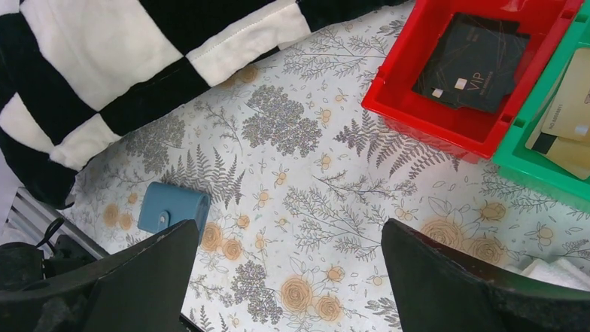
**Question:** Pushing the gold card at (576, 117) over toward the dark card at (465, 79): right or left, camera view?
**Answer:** Left

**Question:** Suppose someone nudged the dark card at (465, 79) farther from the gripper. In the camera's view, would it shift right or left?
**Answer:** Right

